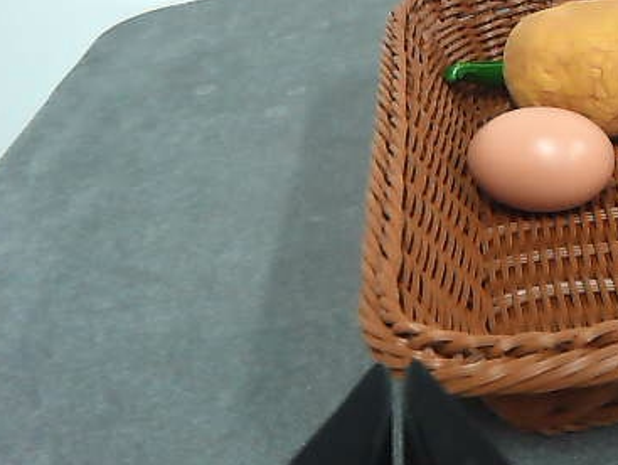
Prompt: Find an orange-yellow lumpy fruit and give the pixel.
Response: (613, 61)

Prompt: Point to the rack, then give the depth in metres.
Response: not in view

Prompt: pinkish egg visible? Yes or no?
Response: yes

